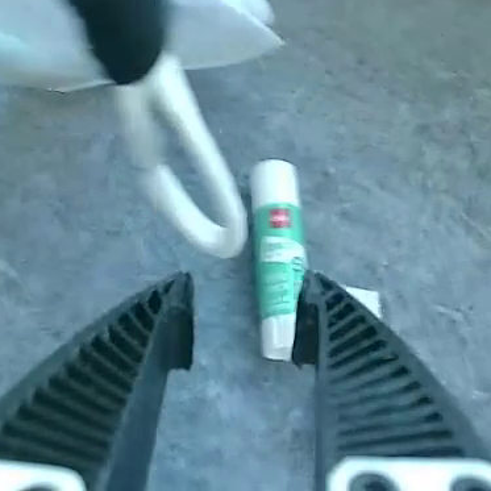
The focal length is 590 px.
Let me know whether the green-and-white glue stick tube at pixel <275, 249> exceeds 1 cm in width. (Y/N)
Y.

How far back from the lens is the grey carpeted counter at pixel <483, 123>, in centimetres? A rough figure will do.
28

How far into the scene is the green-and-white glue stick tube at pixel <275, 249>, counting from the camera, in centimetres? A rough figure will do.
24

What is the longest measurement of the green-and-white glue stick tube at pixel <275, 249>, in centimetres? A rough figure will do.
8

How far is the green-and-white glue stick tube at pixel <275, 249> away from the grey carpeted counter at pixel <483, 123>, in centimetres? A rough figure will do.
12

